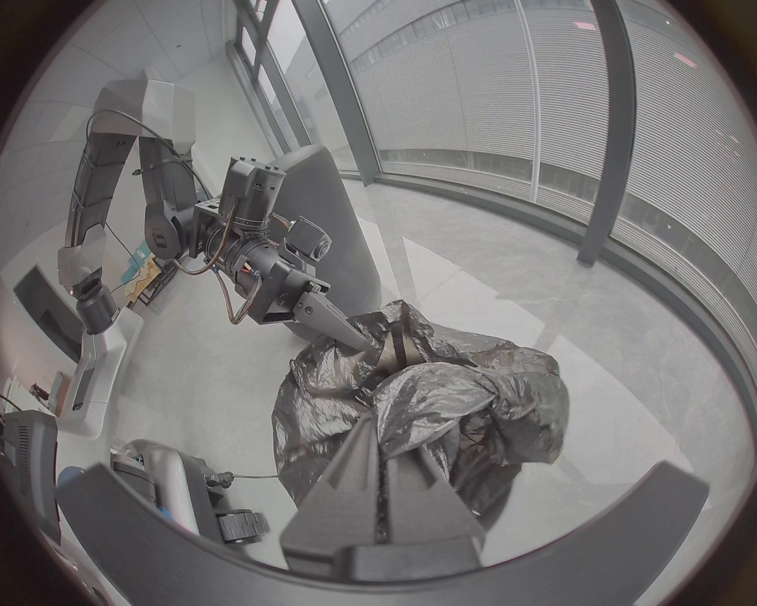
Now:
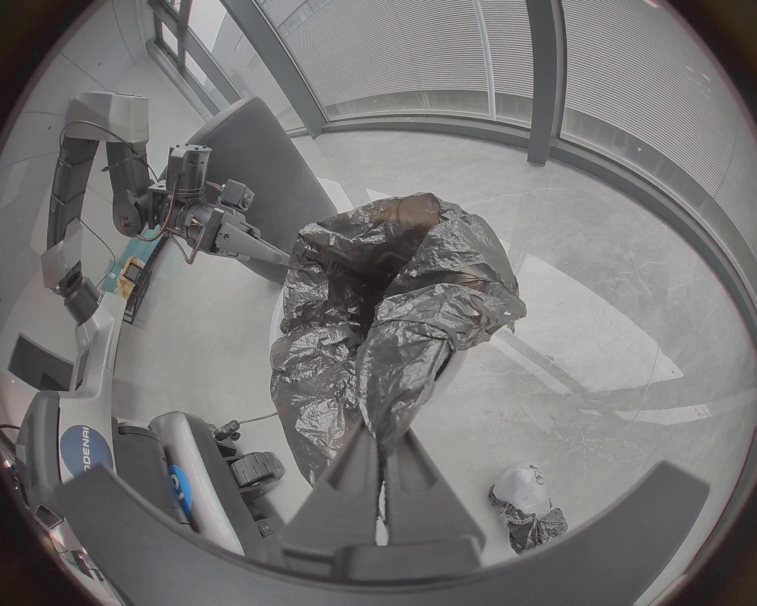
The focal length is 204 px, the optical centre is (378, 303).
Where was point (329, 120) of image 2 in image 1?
[382, 171]
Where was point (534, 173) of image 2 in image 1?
[582, 275]
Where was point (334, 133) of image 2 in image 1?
[385, 185]
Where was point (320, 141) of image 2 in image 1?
[370, 191]
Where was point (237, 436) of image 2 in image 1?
[228, 484]
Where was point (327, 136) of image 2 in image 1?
[378, 187]
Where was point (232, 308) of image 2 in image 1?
[249, 344]
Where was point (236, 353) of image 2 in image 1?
[243, 394]
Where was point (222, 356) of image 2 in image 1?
[228, 390]
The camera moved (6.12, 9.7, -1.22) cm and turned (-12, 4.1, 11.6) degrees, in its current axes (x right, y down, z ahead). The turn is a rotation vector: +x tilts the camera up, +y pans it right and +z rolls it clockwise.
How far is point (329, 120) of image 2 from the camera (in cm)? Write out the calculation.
In image 1: (382, 171)
Lens distortion: too large to triangulate
Depth ≈ 113.9 cm
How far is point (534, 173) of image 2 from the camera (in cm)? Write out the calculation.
In image 1: (582, 275)
Lens distortion: too large to triangulate
Depth ≈ 44.5 cm
